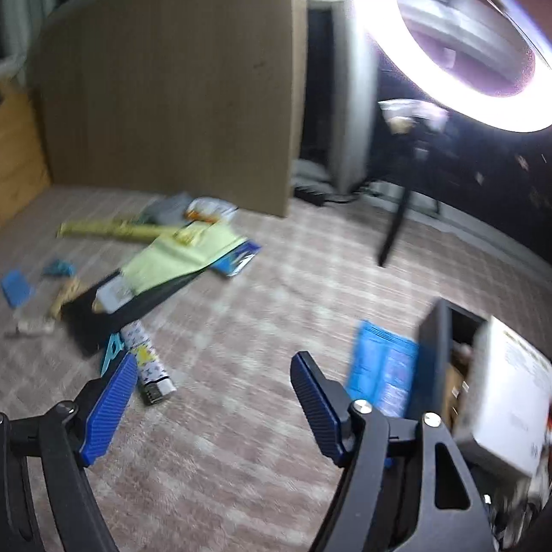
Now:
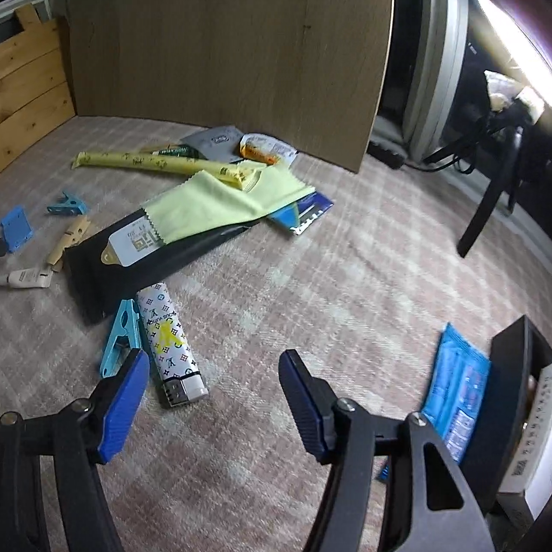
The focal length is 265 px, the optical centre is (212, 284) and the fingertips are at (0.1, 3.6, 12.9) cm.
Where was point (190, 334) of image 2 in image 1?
[161, 353]
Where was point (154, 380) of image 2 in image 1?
[139, 387]
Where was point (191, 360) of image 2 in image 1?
[162, 369]
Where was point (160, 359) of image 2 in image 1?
[141, 371]
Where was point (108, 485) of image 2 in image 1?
[110, 470]
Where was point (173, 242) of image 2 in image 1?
[143, 292]
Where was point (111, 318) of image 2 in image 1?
[104, 349]
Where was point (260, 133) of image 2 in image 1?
[205, 196]
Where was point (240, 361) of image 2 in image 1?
[197, 367]
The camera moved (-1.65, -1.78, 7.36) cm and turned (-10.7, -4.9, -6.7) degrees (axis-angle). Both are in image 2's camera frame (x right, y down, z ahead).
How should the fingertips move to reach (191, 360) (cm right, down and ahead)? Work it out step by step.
Same point in image 1: (162, 369)
Lens distortion: small
Corrected for the turn = (162, 369) rotated by (10.7, 4.9, 6.7) degrees = (180, 312)
Shift in y = 312 − 360 = -48 px
Pixels from centre = 312 − 284 = 28 px
Depth = (focal length × move down − pixels from centre × move ahead) / shift = (265 × (-1.78) − 28 × 7.36) / (-48) = (-471.7 − 206.08) / (-48) = -677.78 / (-48) = 14.1 cm
Right of the camera ≈ -1.2 cm
Down from the camera ≈ 4.2 cm
Offset = (right, down, depth) − fingertips = (-1.2, 4.2, 14.1) − (0.1, 3.6, 12.9) = (-1.3, 0.6, 1.2) cm
Would closing now pinch that exact spot? maybe
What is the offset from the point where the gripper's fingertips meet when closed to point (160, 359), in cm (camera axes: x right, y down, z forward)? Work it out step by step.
Same point in image 1: (141, 371)
Lens distortion: small
Corrected for the turn = (141, 371) rotated by (10.7, 4.9, 6.7) degrees = (161, 311)
Shift in y = 311 − 359 = -48 px
Pixels from centre = 311 − 284 = 27 px
Depth = (focal length × move down − pixels from centre × move ahead) / shift = (265 × (-1.78) − 27 × 7.36) / (-48) = (-471.7 − 198.72) / (-48) = -670.42 / (-48) = 14.0 cm
Right of the camera ≈ -2.9 cm
Down from the camera ≈ 4.2 cm
Offset = (right, down, depth) − fingertips = (-2.9, 4.2, 14.0) − (0.1, 3.6, 12.9) = (-3.0, 0.6, 1.1) cm
Would closing now pinch that exact spot? maybe
